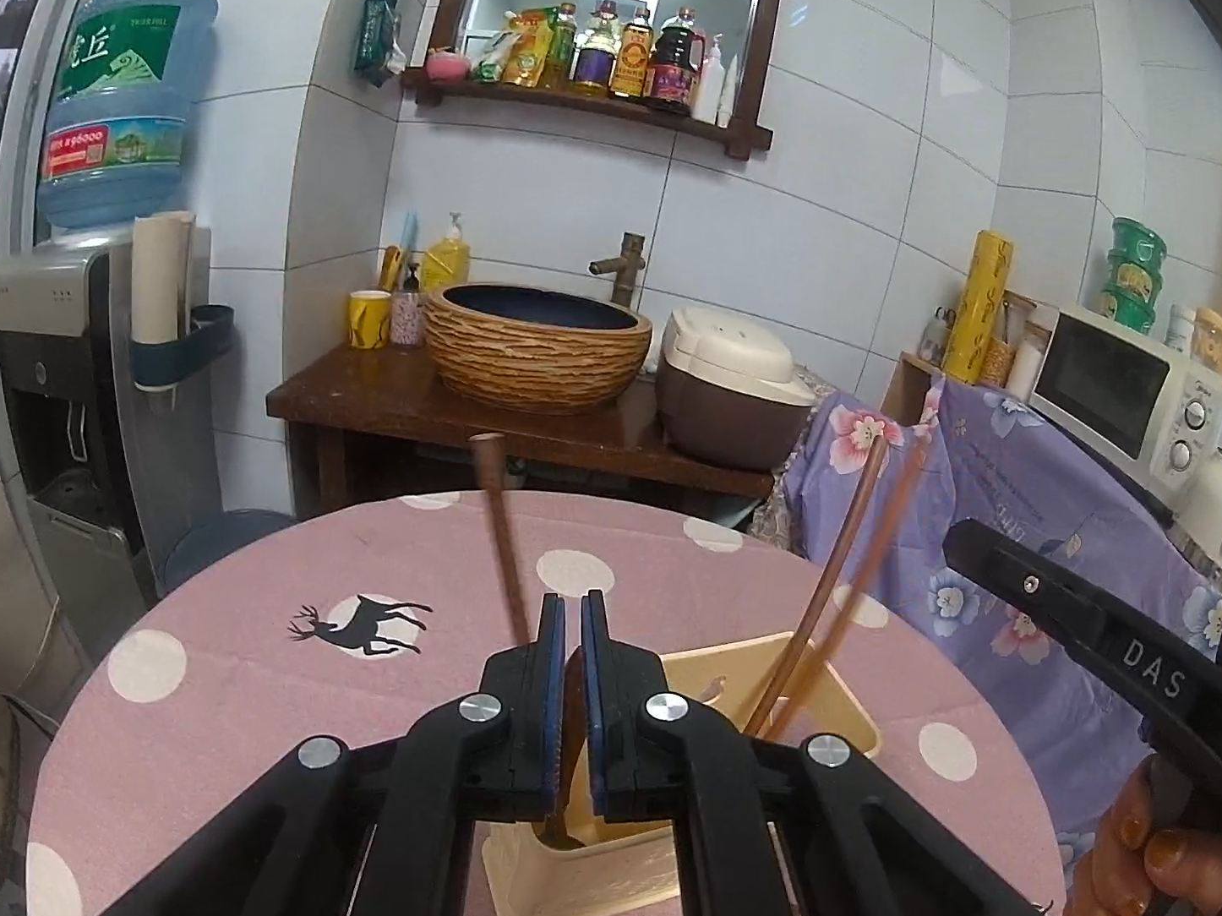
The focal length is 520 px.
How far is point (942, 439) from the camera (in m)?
0.890
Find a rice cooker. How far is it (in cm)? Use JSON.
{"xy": [728, 386], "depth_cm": 65.2}
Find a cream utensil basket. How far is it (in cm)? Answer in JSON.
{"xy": [832, 708], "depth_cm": 18.2}
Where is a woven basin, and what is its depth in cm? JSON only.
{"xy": [538, 352], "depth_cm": 69.3}
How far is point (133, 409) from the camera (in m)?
0.533
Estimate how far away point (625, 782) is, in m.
0.064
